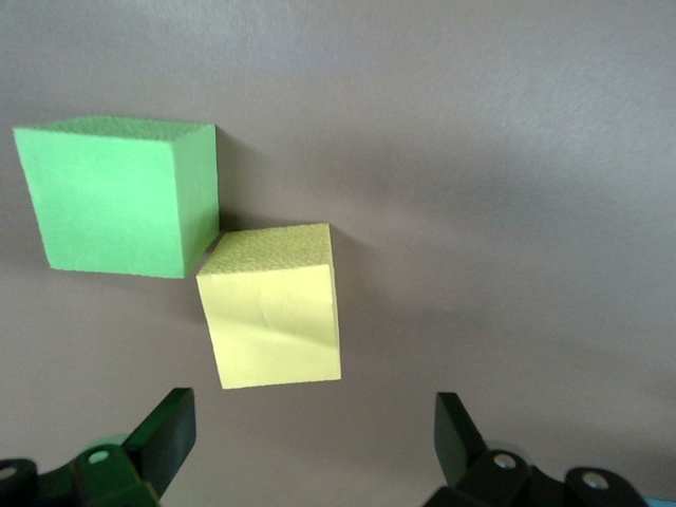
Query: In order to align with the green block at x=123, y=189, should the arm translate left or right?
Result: left
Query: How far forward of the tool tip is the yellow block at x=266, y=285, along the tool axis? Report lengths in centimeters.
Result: 2.3
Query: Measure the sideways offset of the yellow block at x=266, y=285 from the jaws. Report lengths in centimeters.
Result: left by 2.3
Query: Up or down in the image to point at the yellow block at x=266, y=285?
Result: up
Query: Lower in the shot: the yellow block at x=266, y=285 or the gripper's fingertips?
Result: the gripper's fingertips
